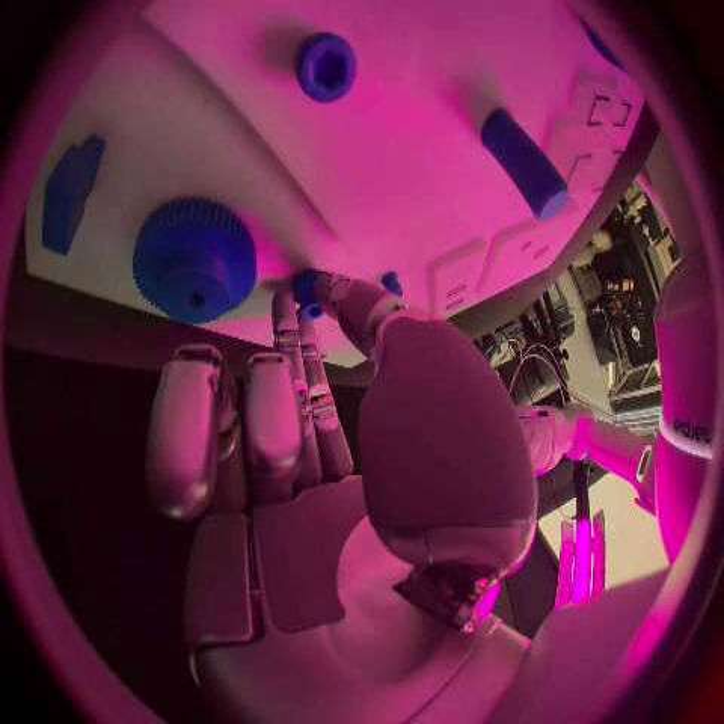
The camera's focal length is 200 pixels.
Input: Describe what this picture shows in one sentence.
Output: A robot hand with jointed fingers reaches toward a pale board fitted with blue parts, all under pink light and seen through a round wide-angle view.
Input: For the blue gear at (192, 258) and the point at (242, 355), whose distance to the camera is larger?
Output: The point at (242, 355)
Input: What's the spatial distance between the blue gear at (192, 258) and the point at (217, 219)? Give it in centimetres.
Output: 1.6 centimetres
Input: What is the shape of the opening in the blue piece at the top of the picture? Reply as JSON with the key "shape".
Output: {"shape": "hexagon"}
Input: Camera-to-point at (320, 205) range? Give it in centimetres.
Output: 8.0 centimetres
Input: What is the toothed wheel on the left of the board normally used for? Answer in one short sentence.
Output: It is normally used to pass turning motion to another part by meshing with its teeth.
